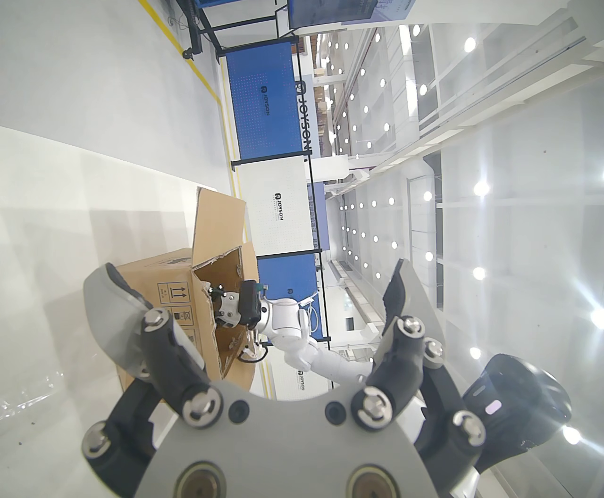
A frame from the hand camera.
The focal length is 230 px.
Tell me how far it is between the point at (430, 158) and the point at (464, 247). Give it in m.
About 1.92 metres.

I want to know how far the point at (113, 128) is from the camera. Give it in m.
About 1.16 metres.

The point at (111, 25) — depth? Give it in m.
About 1.12 metres.

